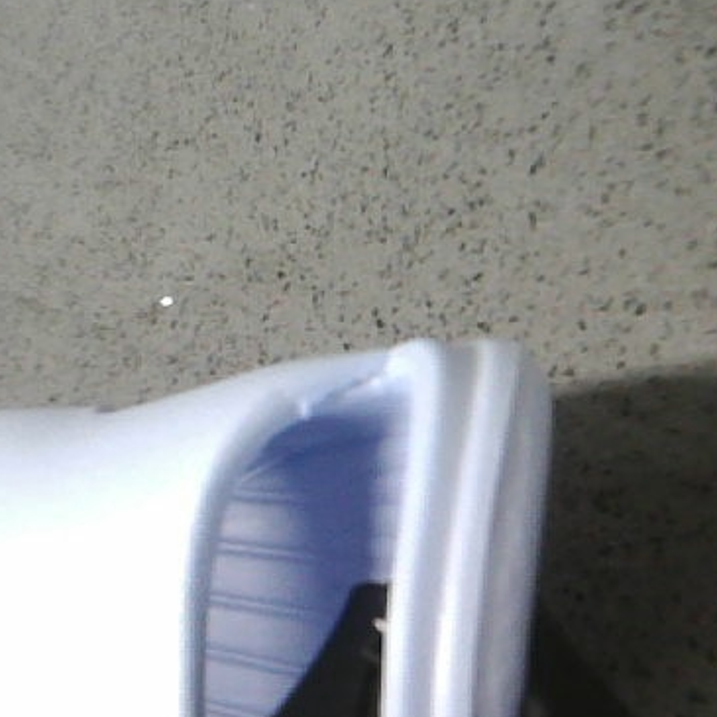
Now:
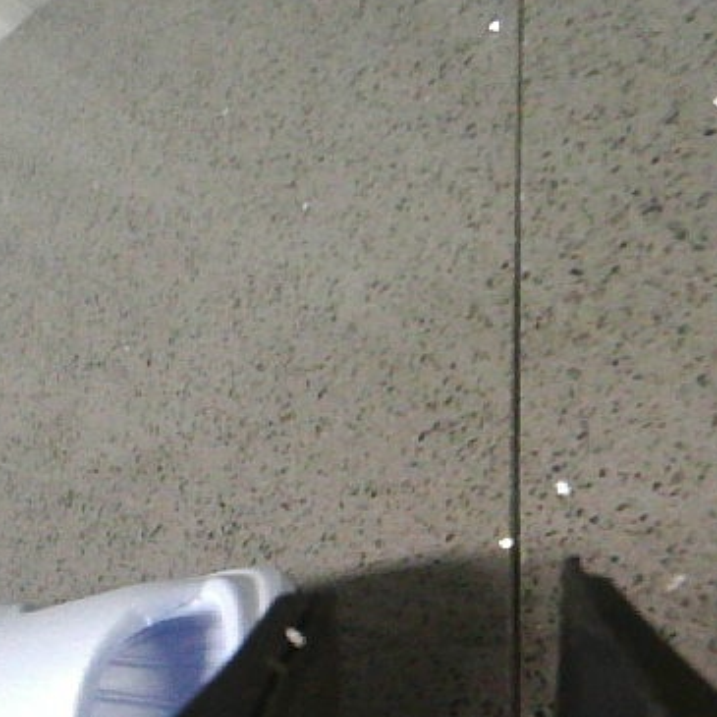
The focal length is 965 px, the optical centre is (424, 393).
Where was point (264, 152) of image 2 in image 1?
out of view
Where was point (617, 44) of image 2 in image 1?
out of view
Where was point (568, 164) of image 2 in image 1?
out of view
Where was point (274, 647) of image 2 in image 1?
on the gripper
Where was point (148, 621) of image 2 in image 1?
moved
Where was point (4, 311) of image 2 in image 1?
[57, 82]
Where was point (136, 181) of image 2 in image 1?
out of view
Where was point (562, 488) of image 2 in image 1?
out of view
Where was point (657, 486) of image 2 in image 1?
out of view
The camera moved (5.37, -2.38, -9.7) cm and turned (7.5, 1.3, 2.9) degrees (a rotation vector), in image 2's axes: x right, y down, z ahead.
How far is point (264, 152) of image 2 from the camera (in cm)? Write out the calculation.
Same point in image 1: out of view, so can't triangulate
Estimated depth ≈ 41.0 cm
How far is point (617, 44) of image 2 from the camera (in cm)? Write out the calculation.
Same point in image 1: out of view, so can't triangulate
Estimated depth ≈ 30.1 cm
